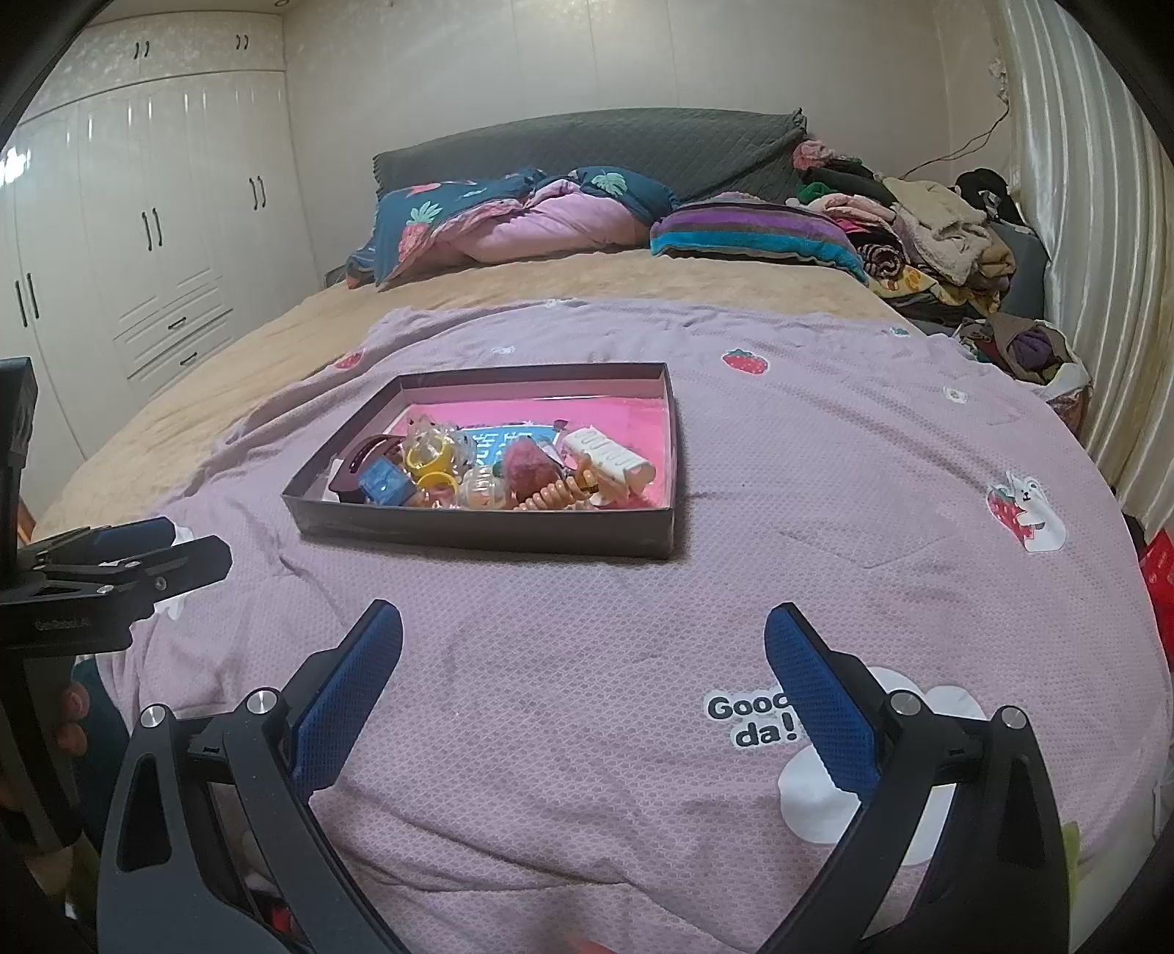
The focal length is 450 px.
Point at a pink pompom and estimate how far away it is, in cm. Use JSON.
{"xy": [527, 468], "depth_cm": 29.4}
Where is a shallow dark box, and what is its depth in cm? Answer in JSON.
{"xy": [642, 531], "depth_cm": 27.1}
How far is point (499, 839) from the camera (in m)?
0.152
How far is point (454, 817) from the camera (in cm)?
16.0
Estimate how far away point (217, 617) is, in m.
0.255
